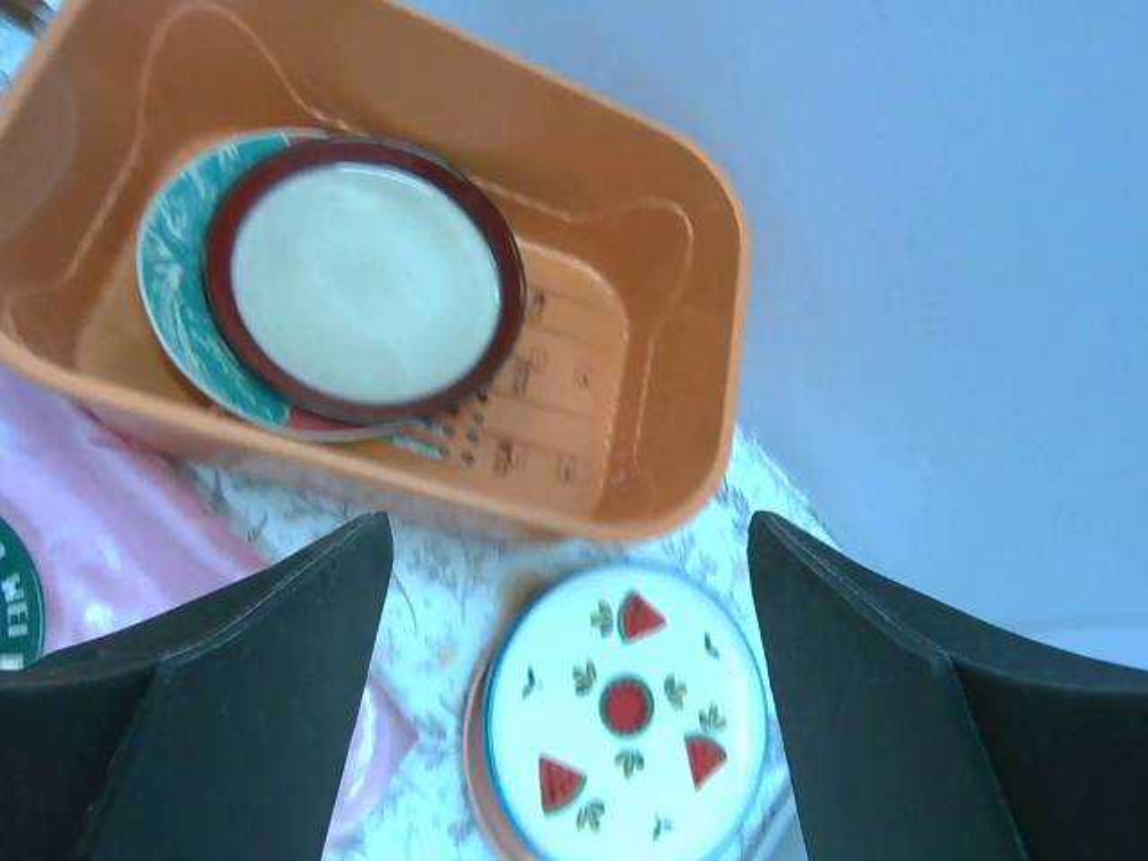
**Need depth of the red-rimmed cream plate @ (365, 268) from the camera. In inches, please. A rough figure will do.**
Roughly 18in

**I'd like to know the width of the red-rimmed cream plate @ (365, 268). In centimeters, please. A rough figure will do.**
Roughly 20cm

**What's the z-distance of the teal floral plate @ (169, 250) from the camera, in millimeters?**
Roughly 423mm

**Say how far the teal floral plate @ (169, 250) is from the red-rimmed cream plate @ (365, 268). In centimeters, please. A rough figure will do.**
Roughly 11cm

